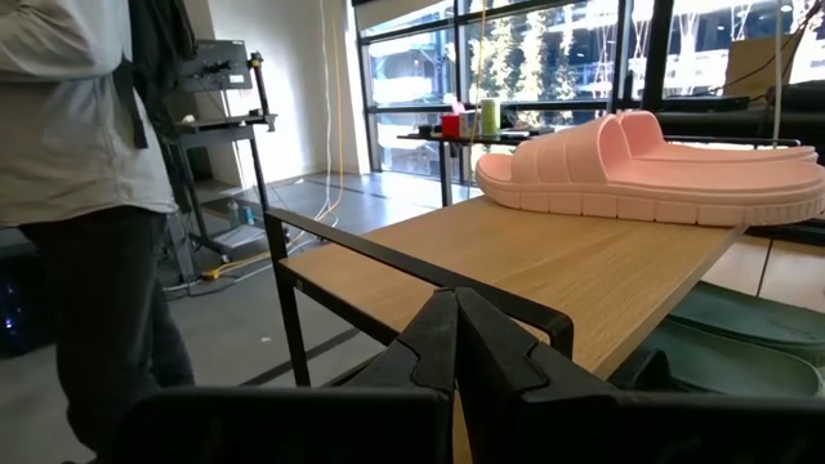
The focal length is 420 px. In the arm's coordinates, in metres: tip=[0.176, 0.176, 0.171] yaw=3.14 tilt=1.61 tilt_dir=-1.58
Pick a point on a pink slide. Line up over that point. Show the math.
Pink slide: at (571, 173)
Where the gripper would land: (458, 441)
Gap right in the picture ≈ 0.099 m
Gap up in the picture ≈ 0.192 m
Picture right, in the arm's axes = (cos(yaw), sin(yaw)) = (cos(3.14), sin(3.14)) = (-1.000, 0.002)
Picture up, in the arm's axes = (-sin(yaw), cos(yaw)) = (-0.002, -1.000)
Move = gap right × picture right + gap up × picture up = 0.099 × (-1.000, 0.002) + 0.192 × (-0.002, -1.000) = (-0.099, -0.192) m
Goal = tip + move = (0.176, 0.176) + (-0.099, -0.192) = (0.077, -0.016) m
Distance to move = √((-0.099)² + (-0.192)²) = 0.216 m
Lined up already (within 0.02 m)? 0.216 ≥ 0.02, so no
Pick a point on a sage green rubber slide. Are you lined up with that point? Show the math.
Sage green rubber slide: at (719, 365)
Where the gripper would land: (458, 441)
Gap right in the picture ≈ 0.231 m
Gap up in the picture ≈ 0.192 m
Picture right, in the arm's axes = (cos(yaw), sin(yaw)) = (cos(3.14), sin(3.14)) = (-1.000, 0.002)
Picture up, in the arm's axes = (-sin(yaw), cos(yaw)) = (-0.002, -1.000)
Move = gap right × picture right + gap up × picture up = 0.231 × (-1.000, 0.002) + 0.192 × (-0.002, -1.000) = (-0.231, -0.192) m
Goal = tip + move = (0.176, 0.176) + (-0.231, -0.192) = (-0.055, -0.016) m
Distance to move = √((-0.231)² + (-0.192)²) = 0.300 m
Lined up (within 0.02 m)? 0.300 ≥ 0.02, so no
